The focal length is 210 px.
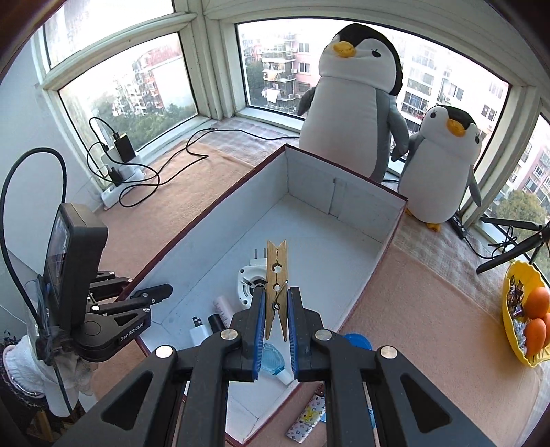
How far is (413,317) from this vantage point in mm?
239

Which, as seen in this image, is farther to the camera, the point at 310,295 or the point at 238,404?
the point at 310,295

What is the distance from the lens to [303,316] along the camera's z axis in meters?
0.09

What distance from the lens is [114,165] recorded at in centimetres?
38.1

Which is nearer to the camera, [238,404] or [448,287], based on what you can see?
[238,404]

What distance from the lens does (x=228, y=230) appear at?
0.943 ft

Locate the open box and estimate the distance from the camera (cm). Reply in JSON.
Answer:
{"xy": [344, 196], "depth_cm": 29.2}

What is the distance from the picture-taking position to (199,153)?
1.577 ft

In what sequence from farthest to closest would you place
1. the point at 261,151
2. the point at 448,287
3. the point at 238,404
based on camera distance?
the point at 261,151 → the point at 448,287 → the point at 238,404

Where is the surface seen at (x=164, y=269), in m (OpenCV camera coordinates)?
(-0.128, 0.035, 0.218)

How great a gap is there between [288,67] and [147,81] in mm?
382

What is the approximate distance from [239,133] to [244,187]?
34.1 cm

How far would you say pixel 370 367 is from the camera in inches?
2.35

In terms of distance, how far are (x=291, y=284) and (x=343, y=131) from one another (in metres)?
0.25

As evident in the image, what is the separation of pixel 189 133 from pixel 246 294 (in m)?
0.54

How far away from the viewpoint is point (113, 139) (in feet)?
1.21

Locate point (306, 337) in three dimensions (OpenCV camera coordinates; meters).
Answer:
(0.012, 0.038, 0.075)

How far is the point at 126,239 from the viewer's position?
0.35m
